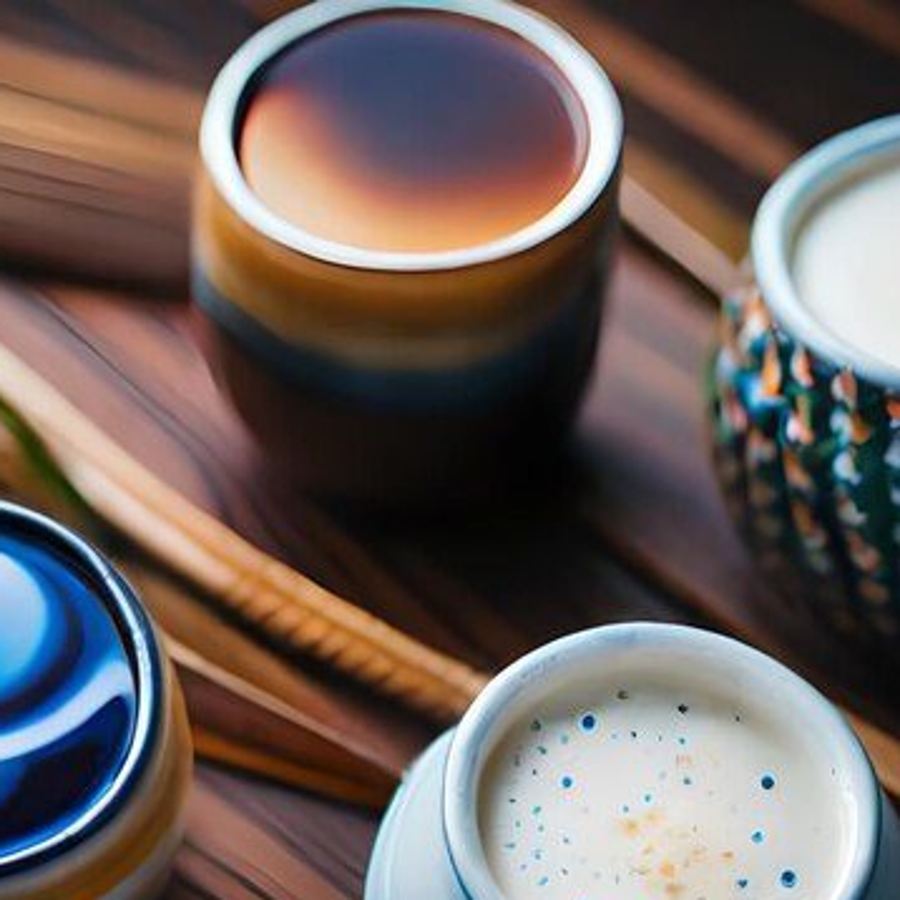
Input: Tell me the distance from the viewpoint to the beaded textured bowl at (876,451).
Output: about 67.5 cm
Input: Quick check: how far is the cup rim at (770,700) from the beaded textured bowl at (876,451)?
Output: about 6.9 cm
